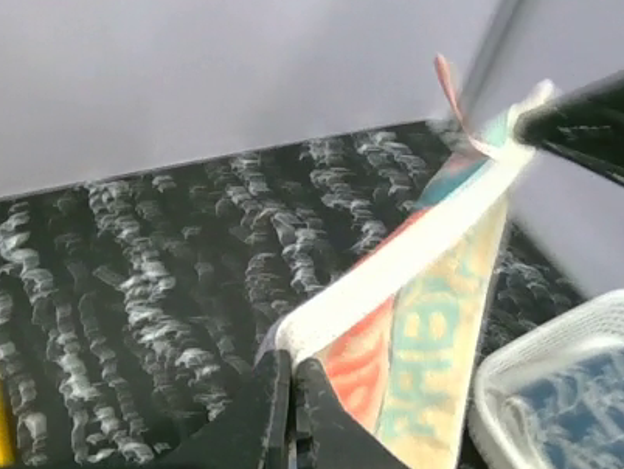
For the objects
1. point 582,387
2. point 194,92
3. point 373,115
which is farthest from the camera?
point 373,115

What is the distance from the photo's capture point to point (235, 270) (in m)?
0.805

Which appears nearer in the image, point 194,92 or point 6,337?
point 6,337

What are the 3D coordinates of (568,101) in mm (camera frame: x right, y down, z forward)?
(114, -59, 276)

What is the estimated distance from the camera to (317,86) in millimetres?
938

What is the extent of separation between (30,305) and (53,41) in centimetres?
30.4

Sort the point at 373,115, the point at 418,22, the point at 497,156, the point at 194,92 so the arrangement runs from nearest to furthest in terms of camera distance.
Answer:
the point at 497,156, the point at 194,92, the point at 418,22, the point at 373,115

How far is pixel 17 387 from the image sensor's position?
25.13 inches

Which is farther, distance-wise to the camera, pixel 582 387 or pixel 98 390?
pixel 582 387

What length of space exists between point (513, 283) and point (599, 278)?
6.32 inches

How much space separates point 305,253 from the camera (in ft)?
2.783

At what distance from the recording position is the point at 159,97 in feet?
2.681

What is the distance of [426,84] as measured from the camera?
1054 mm

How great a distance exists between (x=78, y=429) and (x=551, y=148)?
0.548 m

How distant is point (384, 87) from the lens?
1.011 meters

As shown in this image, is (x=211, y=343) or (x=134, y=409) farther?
(x=211, y=343)

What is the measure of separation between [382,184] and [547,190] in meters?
0.269

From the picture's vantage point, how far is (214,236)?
0.839 metres

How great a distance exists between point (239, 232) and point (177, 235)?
8.6cm

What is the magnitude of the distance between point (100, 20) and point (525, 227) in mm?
682

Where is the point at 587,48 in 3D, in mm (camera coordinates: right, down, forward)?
(392, -262, 890)

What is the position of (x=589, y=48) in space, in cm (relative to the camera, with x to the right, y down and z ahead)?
(39.3, -26.2, 88.7)

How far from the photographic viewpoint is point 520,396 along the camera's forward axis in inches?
26.40
